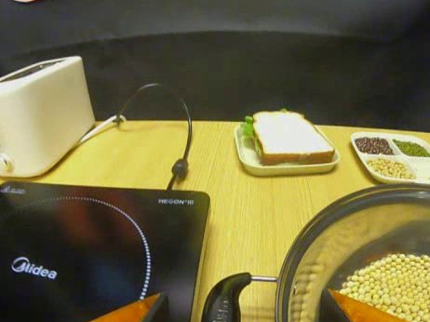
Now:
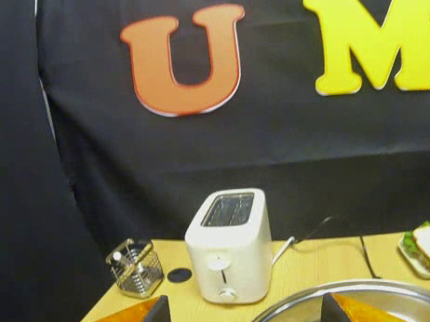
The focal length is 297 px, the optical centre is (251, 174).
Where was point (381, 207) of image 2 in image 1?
[239, 92]
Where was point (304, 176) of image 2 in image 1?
[148, 51]
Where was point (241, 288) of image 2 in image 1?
[16, 154]
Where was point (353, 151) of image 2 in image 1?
[203, 28]
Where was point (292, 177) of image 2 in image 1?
[135, 52]
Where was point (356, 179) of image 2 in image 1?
[204, 60]
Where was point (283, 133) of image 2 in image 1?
[127, 11]
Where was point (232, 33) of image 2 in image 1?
out of view
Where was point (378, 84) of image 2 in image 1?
out of view
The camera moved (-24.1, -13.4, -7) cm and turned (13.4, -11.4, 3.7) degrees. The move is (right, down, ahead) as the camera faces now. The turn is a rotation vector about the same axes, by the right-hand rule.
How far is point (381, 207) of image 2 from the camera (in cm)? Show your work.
Match in image 1: (239, 92)
Lens distortion: too large to triangulate
Depth ≈ 69.5 cm
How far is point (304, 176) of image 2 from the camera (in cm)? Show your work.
Match in image 1: (148, 51)
Lens distortion: too large to triangulate
Depth ≈ 69.5 cm
